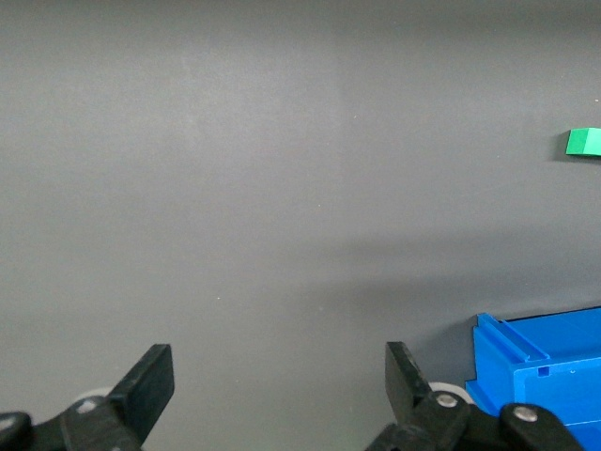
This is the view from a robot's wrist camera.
camera to the green cube near 587,141 distance pls
(in meters)
0.489
how far is it the spot at 285,327 to the green cube near 587,141
(in meters)
0.503
Along the viewing direction, how far away is the spot at 558,87 in meters?
0.506
how far is it the spot at 97,428 to the spot at 558,87
(in meters)
0.633
distance camera the spot at 311,76
(in meters)
0.503
